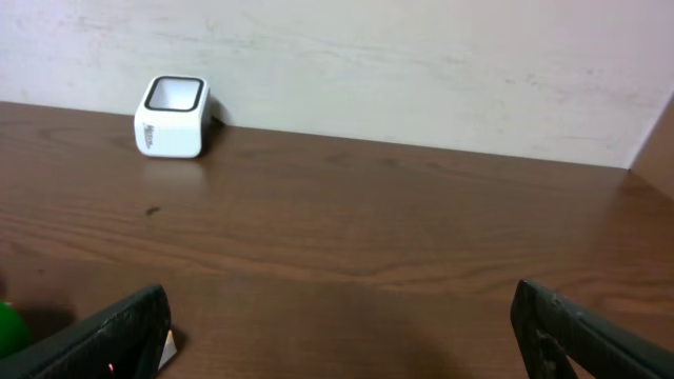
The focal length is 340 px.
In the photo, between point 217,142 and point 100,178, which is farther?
point 217,142

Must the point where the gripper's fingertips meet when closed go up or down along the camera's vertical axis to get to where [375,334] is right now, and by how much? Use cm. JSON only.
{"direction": "down", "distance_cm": 8.4}

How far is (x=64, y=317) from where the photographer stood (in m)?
0.260

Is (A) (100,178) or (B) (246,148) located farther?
(B) (246,148)

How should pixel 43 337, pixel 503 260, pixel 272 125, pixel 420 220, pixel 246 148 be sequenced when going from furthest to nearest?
pixel 272 125 → pixel 246 148 → pixel 420 220 → pixel 503 260 → pixel 43 337

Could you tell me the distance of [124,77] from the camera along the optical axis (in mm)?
569

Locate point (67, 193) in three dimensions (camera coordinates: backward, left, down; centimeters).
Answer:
(-39.1, 30.7, 0.6)

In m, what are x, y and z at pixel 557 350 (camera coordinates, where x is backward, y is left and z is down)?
(-0.079, -0.052, 0.038)

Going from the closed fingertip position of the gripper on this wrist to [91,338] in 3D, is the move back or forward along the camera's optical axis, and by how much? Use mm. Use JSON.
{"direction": "back", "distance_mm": 26}

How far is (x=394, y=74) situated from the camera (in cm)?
55.1

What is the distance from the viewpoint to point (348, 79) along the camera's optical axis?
1.834 feet

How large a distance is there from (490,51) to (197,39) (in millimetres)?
459

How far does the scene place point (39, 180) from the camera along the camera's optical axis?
0.407m

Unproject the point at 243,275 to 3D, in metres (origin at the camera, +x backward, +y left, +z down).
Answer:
(-0.315, 0.083, 0.080)

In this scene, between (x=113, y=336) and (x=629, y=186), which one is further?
(x=629, y=186)

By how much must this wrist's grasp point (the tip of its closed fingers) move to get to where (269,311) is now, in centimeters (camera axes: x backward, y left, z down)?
(-19.0, 5.4, 6.8)

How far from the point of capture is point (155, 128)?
45.7 cm

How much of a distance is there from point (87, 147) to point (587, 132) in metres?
0.802

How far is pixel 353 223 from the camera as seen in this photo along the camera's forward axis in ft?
1.305

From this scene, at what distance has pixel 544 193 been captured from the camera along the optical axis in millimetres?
513

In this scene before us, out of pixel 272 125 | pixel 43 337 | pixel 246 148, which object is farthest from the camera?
pixel 272 125

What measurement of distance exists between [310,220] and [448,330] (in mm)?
184

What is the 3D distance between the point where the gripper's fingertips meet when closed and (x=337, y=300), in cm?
21.5

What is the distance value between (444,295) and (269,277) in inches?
6.48

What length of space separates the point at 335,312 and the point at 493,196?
0.316 metres

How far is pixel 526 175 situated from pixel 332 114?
0.338 metres

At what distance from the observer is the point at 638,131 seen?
1.920 feet
